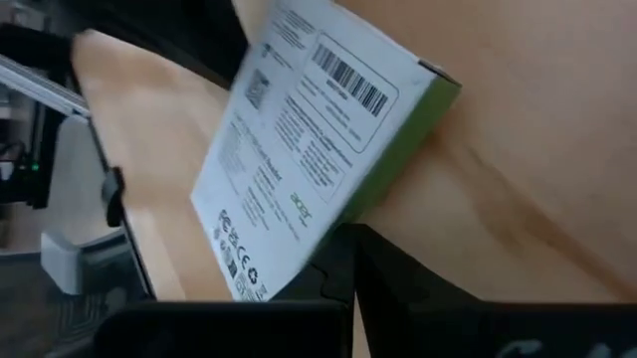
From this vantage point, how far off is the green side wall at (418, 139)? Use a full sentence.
The distance between the lens and the green side wall at (418, 139) is 9.5 centimetres.
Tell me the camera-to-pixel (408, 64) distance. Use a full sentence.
The range from the camera to pixel (408, 64) is 8.6 centimetres.
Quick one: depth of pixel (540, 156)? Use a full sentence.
Measured from the camera, pixel (540, 156) is 8.3 centimetres away.
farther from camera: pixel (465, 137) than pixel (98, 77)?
No
